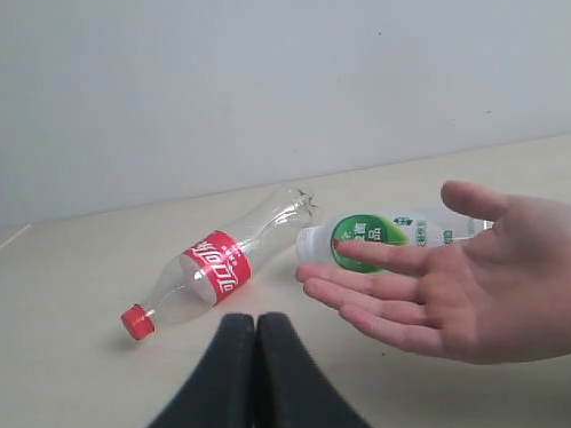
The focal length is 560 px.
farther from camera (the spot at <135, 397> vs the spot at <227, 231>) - The spot at <227, 231>
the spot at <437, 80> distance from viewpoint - 66.9 centimetres
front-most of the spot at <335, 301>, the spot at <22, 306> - The spot at <335, 301>
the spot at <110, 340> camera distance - 59.6 centimetres
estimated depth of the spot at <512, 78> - 64.2 centimetres
